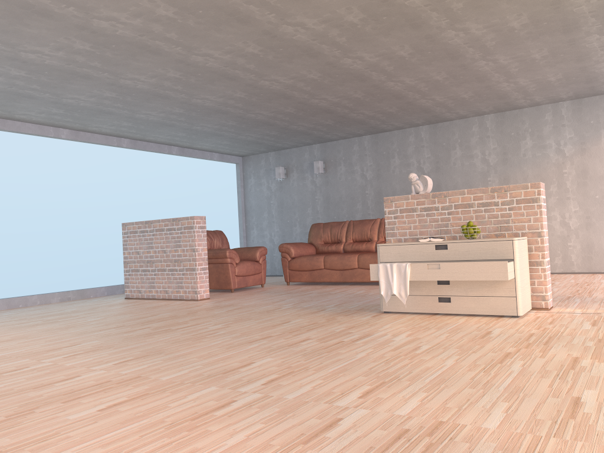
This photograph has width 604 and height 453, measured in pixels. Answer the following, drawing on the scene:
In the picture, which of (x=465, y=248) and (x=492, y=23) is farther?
(x=492, y=23)

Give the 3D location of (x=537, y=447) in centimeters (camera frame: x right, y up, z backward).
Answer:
(73, -69, -162)

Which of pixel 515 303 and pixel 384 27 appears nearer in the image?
pixel 515 303

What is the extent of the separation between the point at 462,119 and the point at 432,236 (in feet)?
13.6

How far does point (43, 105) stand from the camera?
6.32 metres

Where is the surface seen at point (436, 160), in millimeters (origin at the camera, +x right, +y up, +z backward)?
(2191, 1083, -8540)

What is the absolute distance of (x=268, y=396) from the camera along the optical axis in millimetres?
2308

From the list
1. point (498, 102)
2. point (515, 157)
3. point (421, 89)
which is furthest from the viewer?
point (515, 157)

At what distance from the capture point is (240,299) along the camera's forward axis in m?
6.42

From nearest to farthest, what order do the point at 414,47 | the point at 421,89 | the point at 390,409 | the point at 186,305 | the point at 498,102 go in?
1. the point at 390,409
2. the point at 414,47
3. the point at 186,305
4. the point at 421,89
5. the point at 498,102

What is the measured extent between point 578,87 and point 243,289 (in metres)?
5.31

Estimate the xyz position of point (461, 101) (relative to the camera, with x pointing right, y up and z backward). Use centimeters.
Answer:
(219, 172, -719)

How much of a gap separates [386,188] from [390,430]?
743 centimetres

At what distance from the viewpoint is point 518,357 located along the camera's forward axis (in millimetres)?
2779

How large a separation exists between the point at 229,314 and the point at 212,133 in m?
4.06

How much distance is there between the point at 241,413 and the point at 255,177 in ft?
28.7

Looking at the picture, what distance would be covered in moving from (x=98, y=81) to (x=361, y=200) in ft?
16.7

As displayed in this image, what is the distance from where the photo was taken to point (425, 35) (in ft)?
15.5

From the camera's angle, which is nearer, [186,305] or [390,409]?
[390,409]

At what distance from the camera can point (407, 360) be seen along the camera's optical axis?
2.85m

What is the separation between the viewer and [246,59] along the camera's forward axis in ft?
16.7

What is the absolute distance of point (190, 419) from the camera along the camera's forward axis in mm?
2063

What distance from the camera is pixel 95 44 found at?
4.53 metres
